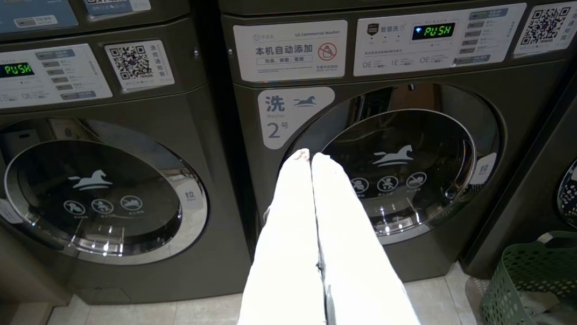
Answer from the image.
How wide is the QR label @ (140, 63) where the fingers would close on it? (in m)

The real width of the QR label @ (140, 63) is roughly 0.098 metres.

